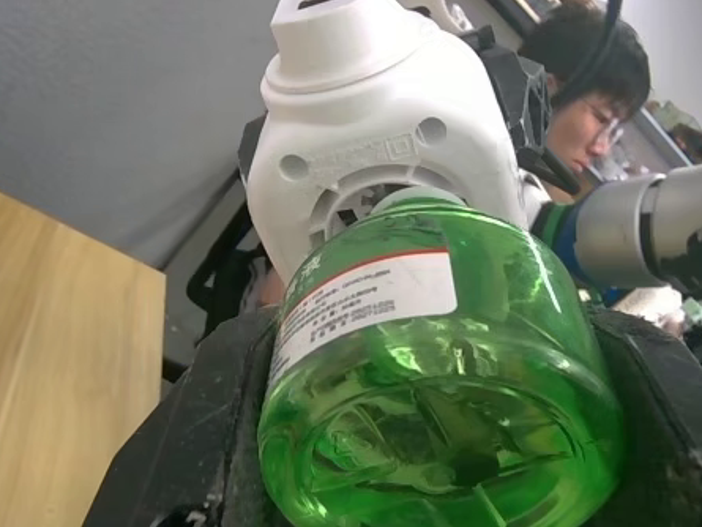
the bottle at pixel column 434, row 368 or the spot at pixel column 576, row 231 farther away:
the spot at pixel column 576, row 231
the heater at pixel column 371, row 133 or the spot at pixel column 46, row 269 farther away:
the spot at pixel column 46, row 269
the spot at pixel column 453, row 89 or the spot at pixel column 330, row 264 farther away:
the spot at pixel column 453, row 89
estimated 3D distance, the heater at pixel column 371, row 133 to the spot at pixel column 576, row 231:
10.5 inches
